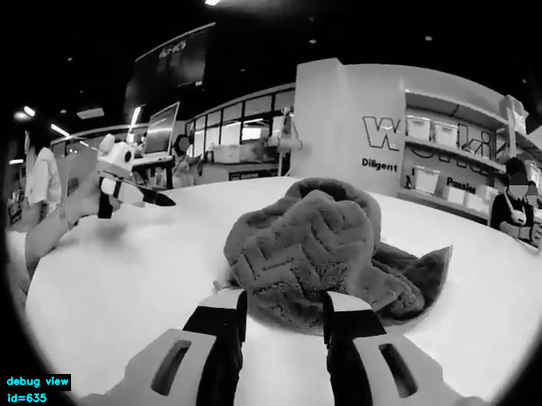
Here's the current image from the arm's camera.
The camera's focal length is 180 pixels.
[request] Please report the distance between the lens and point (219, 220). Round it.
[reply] about 36 cm
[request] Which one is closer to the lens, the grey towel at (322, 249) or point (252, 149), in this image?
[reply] the grey towel at (322, 249)
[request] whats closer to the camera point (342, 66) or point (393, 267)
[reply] point (393, 267)
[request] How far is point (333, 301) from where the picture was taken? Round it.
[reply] about 9 cm
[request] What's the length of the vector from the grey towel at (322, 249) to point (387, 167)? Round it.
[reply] about 254 cm
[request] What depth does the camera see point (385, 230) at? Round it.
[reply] about 35 cm
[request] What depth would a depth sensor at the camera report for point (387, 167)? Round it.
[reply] about 213 cm
